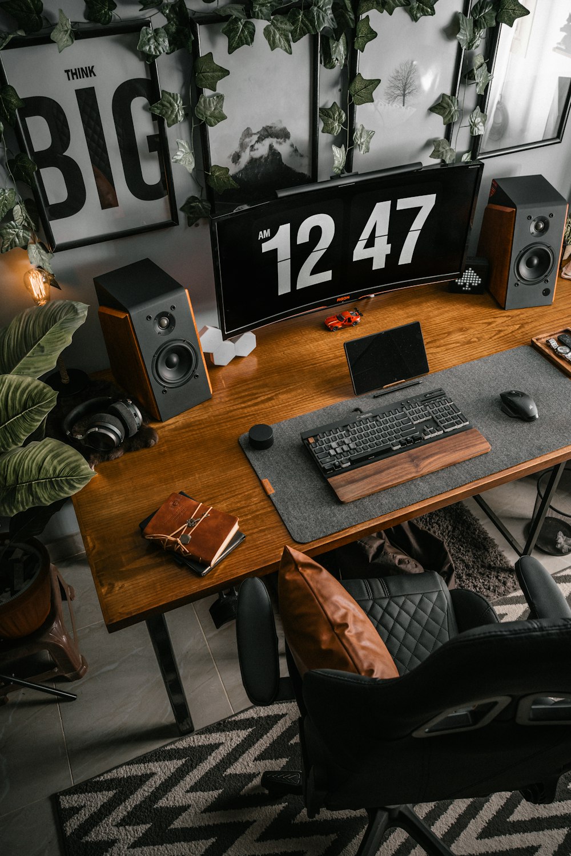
Prompt: Can you estimate how long the mechanical keyboard seen at (383, 431) is?
Response: Roughly 1.2 feet.

Prompt: What would the curved monitor seen at (342, 241) measure tip to tip?
Response: Roughly 2.3 feet.

Prompt: Is the black notebook seen at (193, 561) more than 0.9 feet in width?
Response: No.

Prompt: I need the actual distance from the mechanical keyboard seen at (383, 431) to the curved monitor seen at (342, 241), not the on-screen one.
Response: Roughly 1.7 feet.

